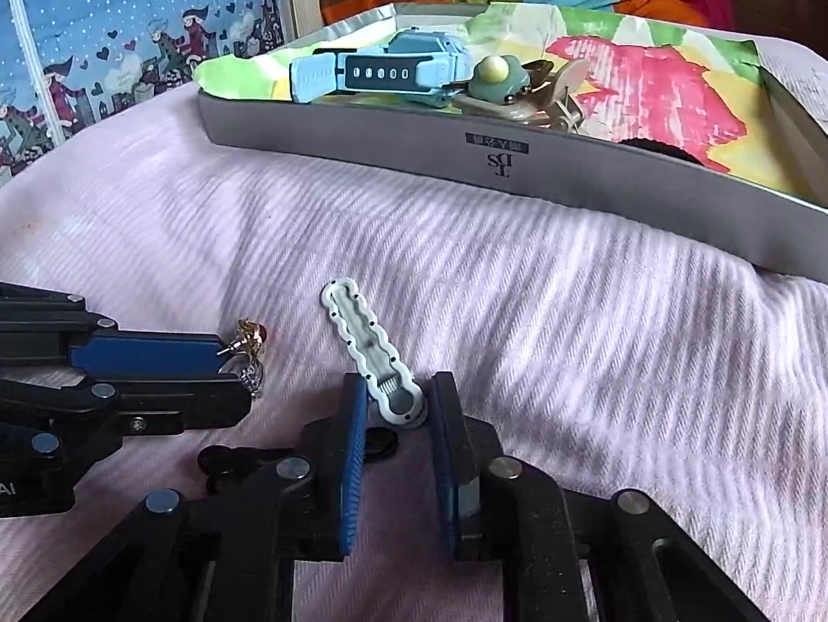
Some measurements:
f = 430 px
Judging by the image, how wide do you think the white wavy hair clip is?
0.012 m
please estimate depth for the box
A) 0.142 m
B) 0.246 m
A)
